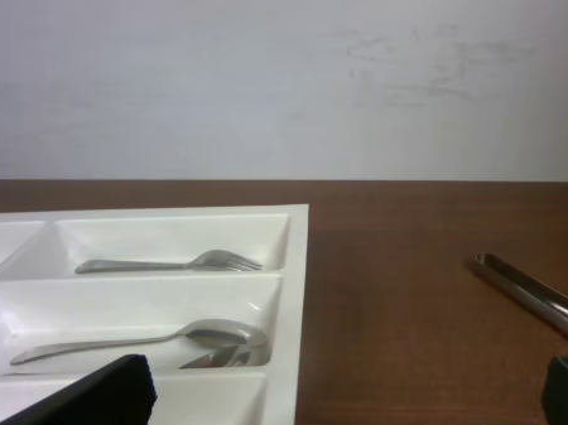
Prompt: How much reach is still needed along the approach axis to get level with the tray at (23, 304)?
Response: 20.3 cm.

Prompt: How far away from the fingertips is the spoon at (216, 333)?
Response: 26.2 cm.

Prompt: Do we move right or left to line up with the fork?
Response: Left.

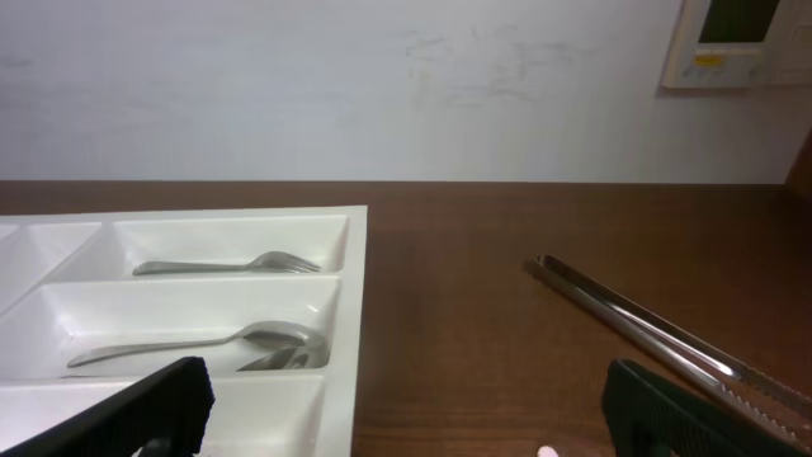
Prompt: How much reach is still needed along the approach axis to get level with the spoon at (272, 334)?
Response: 19.2 cm.

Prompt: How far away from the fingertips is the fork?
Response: 35.4 cm.

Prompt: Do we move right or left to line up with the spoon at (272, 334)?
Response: Left.

